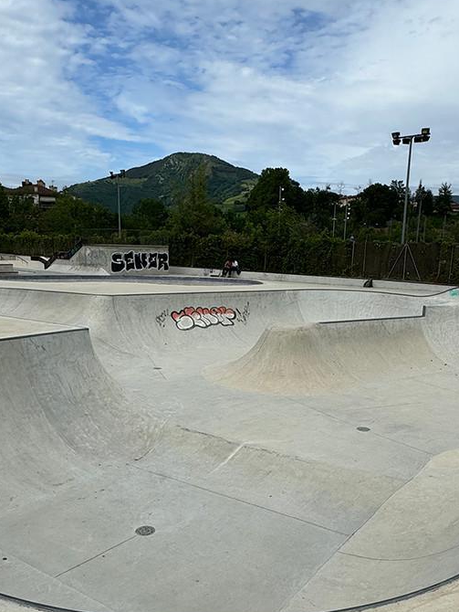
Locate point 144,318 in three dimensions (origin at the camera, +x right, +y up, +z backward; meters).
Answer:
(-2.54, -0.48, -17.51)

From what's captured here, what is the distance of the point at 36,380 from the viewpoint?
9266 millimetres

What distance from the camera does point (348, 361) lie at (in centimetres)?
1421

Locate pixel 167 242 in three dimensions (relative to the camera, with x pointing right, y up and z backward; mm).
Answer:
(-4834, 4698, -46609)

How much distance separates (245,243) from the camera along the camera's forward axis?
40.6m

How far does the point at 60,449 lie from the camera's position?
844cm

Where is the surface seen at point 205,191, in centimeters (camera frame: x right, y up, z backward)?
(-290, 1409, -7621)

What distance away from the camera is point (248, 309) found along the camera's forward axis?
822 inches

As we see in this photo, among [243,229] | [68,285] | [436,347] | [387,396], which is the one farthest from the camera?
[243,229]

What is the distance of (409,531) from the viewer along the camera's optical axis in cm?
602

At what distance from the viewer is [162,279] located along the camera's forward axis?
3047 cm

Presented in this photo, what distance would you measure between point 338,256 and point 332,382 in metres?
23.4

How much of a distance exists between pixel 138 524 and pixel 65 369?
404 centimetres

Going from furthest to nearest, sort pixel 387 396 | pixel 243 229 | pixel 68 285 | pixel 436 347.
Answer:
pixel 243 229 > pixel 68 285 > pixel 436 347 > pixel 387 396

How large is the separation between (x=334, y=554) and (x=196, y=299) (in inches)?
569

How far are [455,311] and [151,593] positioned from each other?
15528 millimetres

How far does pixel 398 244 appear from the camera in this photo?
108 ft

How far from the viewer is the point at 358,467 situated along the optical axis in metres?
8.15

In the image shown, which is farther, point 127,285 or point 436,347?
point 127,285

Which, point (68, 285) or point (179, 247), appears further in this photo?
point (179, 247)

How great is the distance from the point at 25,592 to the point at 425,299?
66.4 feet

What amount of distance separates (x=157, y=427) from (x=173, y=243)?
35219 mm

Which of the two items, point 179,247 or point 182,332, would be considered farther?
point 179,247
